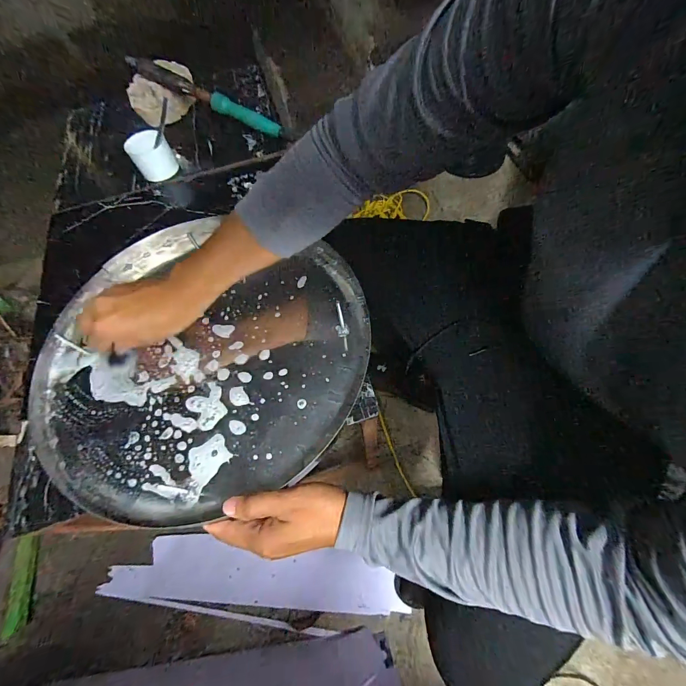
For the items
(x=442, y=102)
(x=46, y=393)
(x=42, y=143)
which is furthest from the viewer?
(x=42, y=143)

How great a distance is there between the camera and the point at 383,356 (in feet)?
3.210

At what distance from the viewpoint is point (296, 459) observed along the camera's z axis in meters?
0.380

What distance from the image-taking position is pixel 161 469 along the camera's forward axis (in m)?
0.382

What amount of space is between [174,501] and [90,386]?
18.8 centimetres

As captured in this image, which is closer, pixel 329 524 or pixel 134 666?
pixel 329 524

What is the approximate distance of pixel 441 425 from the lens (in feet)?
2.204

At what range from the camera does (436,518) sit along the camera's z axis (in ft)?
1.084

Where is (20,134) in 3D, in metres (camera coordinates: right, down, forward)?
(-1.075, -0.698, 1.154)

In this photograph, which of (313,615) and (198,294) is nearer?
(198,294)

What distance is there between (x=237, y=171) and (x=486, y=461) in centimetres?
67.4

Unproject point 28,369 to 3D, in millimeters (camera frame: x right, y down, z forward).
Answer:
(-886, 73, 1000)

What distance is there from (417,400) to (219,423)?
0.620 metres

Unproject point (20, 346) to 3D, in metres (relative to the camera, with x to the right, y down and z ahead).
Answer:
(-0.937, 0.009, 1.030)

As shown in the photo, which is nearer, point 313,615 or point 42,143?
point 313,615

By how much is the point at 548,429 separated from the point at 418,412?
1.392ft

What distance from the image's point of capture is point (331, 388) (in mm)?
406

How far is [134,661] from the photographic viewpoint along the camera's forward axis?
2.684ft

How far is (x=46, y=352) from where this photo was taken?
447 mm

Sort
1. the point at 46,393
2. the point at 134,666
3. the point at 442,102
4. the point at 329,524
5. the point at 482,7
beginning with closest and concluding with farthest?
1. the point at 482,7
2. the point at 442,102
3. the point at 329,524
4. the point at 46,393
5. the point at 134,666

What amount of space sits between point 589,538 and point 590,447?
0.980 ft

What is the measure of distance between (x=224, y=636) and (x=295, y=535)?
0.730 metres

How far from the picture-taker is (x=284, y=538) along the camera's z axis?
0.319m
